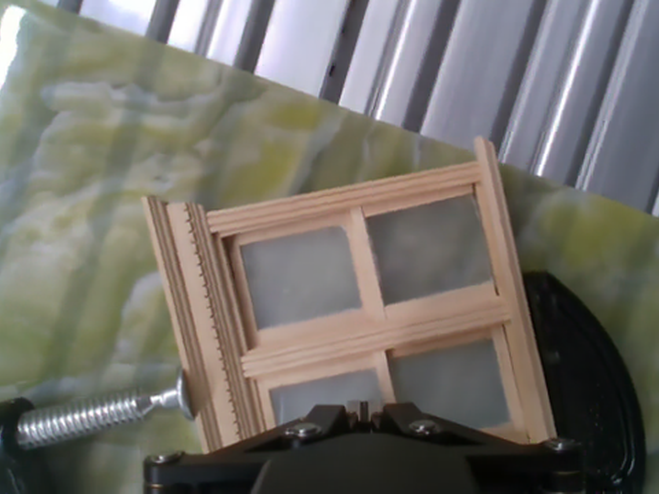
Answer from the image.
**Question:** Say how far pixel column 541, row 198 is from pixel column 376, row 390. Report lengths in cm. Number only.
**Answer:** 11.5

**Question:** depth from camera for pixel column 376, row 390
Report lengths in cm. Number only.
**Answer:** 27.5

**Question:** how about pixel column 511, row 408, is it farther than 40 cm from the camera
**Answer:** No

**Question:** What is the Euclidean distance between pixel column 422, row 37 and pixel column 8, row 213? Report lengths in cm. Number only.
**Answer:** 19.8

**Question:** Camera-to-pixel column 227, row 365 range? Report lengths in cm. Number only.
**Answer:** 26.6

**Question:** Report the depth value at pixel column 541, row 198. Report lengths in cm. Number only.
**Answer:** 27.9

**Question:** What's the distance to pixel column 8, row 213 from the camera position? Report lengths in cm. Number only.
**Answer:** 28.4

